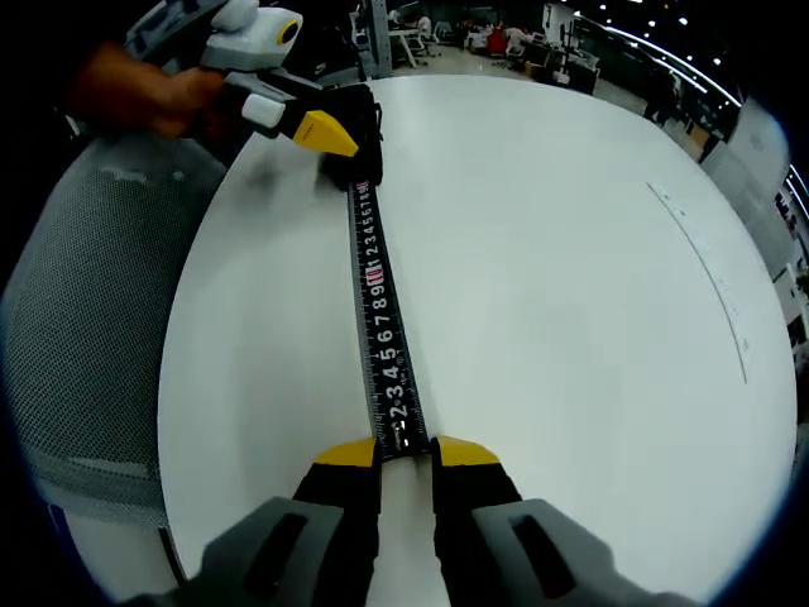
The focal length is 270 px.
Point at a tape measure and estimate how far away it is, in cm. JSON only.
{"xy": [392, 392], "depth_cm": 12.6}
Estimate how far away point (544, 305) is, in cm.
15.9
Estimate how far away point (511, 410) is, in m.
0.132
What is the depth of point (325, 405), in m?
0.139
